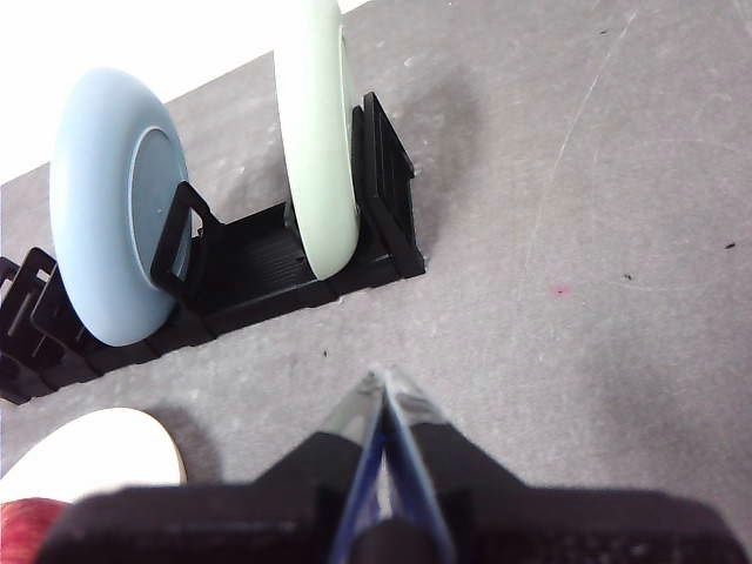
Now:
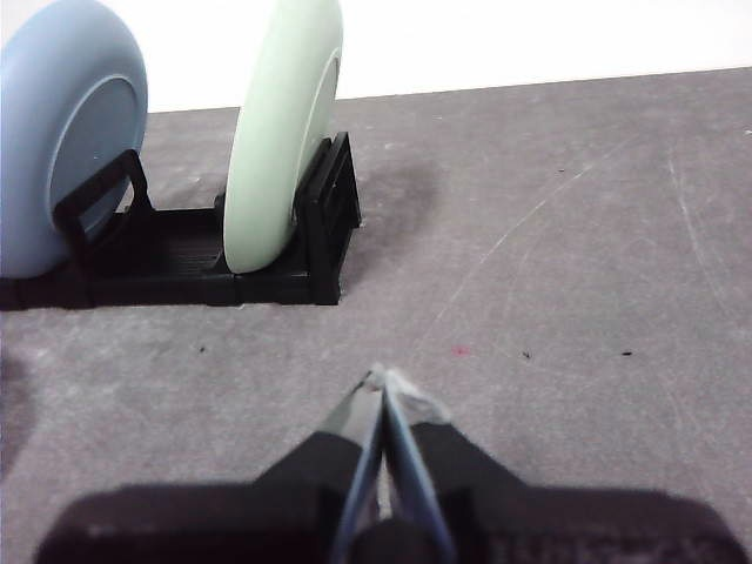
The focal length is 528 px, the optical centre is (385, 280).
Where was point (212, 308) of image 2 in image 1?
[315, 309]
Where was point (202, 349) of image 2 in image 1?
[325, 353]
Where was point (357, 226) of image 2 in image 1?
[412, 175]
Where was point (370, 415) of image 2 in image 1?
on the gripper
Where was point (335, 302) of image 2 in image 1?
[422, 271]
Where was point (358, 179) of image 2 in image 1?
[393, 118]
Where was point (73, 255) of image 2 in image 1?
[182, 304]
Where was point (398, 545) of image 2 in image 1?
on the gripper
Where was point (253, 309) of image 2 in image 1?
[351, 300]
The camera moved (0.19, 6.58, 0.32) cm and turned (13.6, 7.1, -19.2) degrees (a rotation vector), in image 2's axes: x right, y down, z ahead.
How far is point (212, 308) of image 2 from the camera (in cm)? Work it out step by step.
Same point in image 1: (315, 309)
Lens distortion: small
Corrected for the turn = (315, 309) rotated by (-13.6, -7.1, 19.2) degrees = (216, 401)
Shift in y = 401 - 308 = 93 px
Pixels from centre = 401 - 280 = 121 px
Depth = (focal length · move down - pixels from centre · move ahead) / shift = (528 · 6.58 - 121 · 0.32) / 93 = (3474.24 - 38.72) / 93 = 3435.52 / 93 = 36.9 cm
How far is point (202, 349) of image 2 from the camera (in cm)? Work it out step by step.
Same point in image 1: (325, 353)
Lens distortion: small
Corrected for the turn = (325, 353) rotated by (-13.6, -7.1, 19.2) degrees = (208, 451)
Shift in y = 451 - 349 = 102 px
Pixels from centre = 451 - 280 = 171 px
Depth = (focal length · move down - pixels from centre · move ahead) / shift = (528 · 6.58 - 171 · 0.32) / 102 = (3474.24 - 54.72) / 102 = 3419.52 / 102 = 33.5 cm
